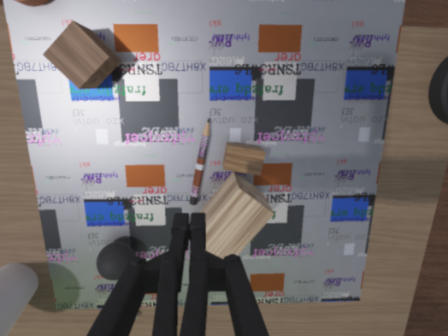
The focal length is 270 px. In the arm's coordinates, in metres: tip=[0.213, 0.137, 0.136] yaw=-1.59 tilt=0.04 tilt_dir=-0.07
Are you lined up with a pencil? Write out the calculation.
Pencil: at (200, 165)
Going straight down, the gripper lands at: (196, 160)
Error right in the picture ≈ 0.005 m
Error up in the picture ≈ -0.004 m
Picture right, in the arm's axes = (cos(yaw), sin(yaw)) = (cos(-1.59), sin(-1.59)) = (-0.019, -1.000)
Picture up, in the arm's axes = (-sin(yaw), cos(yaw)) = (1.000, -0.019)
Move = error right · picture right + error up · picture up = 0.005 · (-0.019, -1.000) + (-0.004) · (1.000, -0.019) = (-0.004, -0.005) m
New position = tip + move = (0.213, 0.137) + (-0.004, -0.005) = (0.209, 0.132) m
Distance to move = √((-0.004)² + (-0.005)²) = 0.006 m
Lined up (within 0.02 m)? 0.006 < 0.02, so yes
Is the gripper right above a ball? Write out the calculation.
Ball: at (114, 260)
Going straight down, the gripper lands at: (196, 160)
Error right in the picture ≈ -0.093 m
Error up in the picture ≈ -0.104 m
Picture right, in the arm's axes = (cos(yaw), sin(yaw)) = (cos(-1.59), sin(-1.59)) = (-0.019, -1.000)
Picture up, in the arm's axes = (-sin(yaw), cos(yaw)) = (1.000, -0.019)
Move = error right · picture right + error up · picture up = -0.093 · (-0.019, -1.000) + (-0.104) · (1.000, -0.019) = (-0.102, 0.095) m
New position = tip + move = (0.213, 0.137) + (-0.102, 0.095) = (0.111, 0.232) m
Distance to move = √((-0.102)² + 0.095²) = 0.139 m
Lined up (within 0.02 m)? 0.139 ≥ 0.02, so no
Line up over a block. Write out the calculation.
Block: at (243, 158)
Going straight down, the gripper lands at: (196, 160)
Error right in the picture ≈ 0.053 m
Error up in the picture ≈ 0.007 m
Picture right, in the arm's axes = (cos(yaw), sin(yaw)) = (cos(-1.59), sin(-1.59)) = (-0.019, -1.000)
Picture up, in the arm's axes = (-sin(yaw), cos(yaw)) = (1.000, -0.019)
Move = error right · picture right + error up · picture up = 0.053 · (-0.019, -1.000) + 0.007 · (1.000, -0.019) = (0.006, -0.053) m
New position = tip + move = (0.213, 0.137) + (0.006, -0.053) = (0.219, 0.084) m
Distance to move = √(0.006² + (-0.053)²) = 0.053 m
Lined up before the move (within 0.02 m)? 0.053 ≥ 0.02, so no
